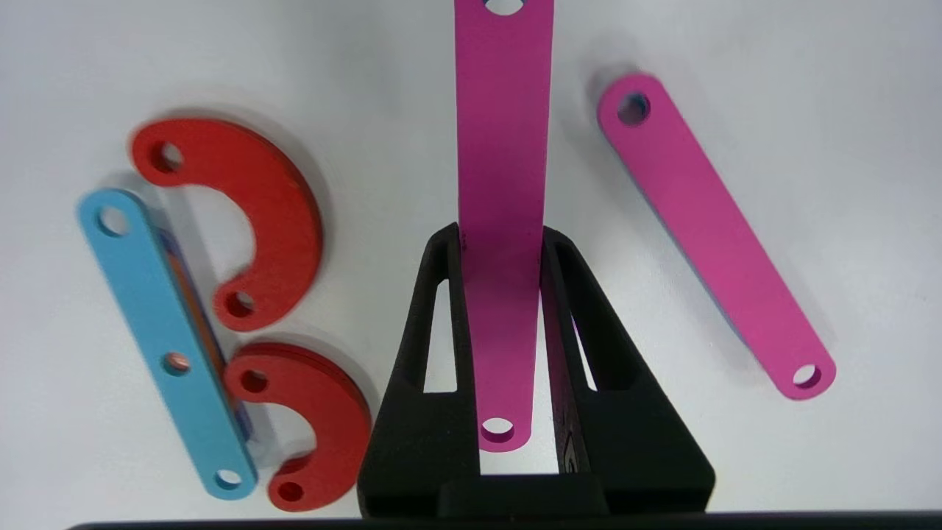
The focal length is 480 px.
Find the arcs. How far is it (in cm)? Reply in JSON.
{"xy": [285, 218], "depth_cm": 14.6}
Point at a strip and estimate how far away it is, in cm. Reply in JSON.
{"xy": [504, 148], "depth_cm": 10.6}
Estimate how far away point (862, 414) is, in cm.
18.0
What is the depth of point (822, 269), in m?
0.16
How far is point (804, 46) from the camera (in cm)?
13.7
